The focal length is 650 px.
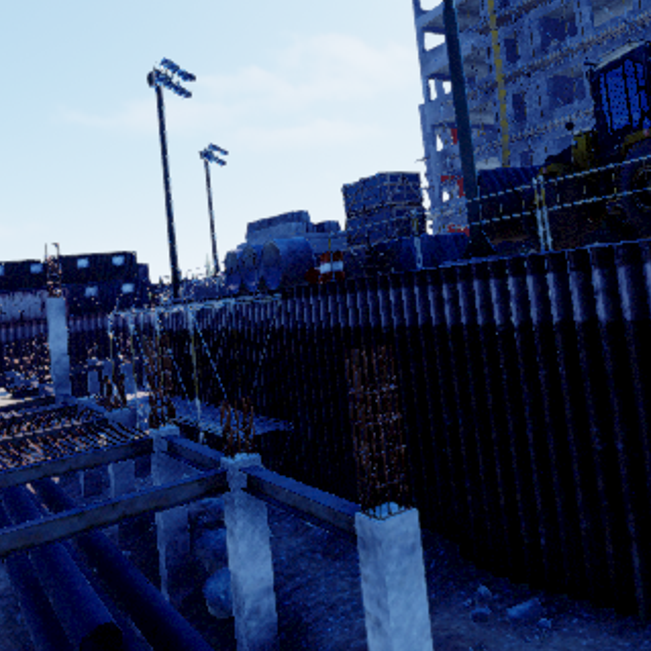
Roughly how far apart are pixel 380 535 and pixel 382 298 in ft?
26.1

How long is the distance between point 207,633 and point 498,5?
4069cm

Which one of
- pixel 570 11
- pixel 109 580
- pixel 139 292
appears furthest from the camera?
pixel 139 292

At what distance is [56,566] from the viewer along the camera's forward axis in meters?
15.9

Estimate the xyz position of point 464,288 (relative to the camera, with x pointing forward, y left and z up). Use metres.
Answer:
(13.34, -2.93, 0.81)

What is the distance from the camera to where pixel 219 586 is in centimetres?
1631

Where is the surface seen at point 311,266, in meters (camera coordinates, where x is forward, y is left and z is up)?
(22.21, 0.37, 2.12)

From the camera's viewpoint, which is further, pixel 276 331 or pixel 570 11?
pixel 570 11

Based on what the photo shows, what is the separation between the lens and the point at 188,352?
2919 centimetres

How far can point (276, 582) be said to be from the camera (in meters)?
16.4

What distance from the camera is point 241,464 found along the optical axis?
43.5 feet

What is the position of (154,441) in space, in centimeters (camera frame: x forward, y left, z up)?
(1770, 410, -271)

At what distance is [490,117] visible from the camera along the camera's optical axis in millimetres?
50156

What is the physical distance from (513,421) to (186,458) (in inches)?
308

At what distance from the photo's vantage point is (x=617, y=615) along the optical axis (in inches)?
436

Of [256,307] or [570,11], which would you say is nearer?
[256,307]

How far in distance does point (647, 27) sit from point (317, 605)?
33102 mm

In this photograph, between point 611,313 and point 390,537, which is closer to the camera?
point 390,537

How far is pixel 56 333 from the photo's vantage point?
101ft

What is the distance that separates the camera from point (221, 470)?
13.3m

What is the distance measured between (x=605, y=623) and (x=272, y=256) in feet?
51.2

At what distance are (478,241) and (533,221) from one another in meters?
2.89

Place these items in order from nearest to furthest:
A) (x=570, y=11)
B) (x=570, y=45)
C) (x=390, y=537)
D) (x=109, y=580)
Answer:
1. (x=390, y=537)
2. (x=109, y=580)
3. (x=570, y=45)
4. (x=570, y=11)
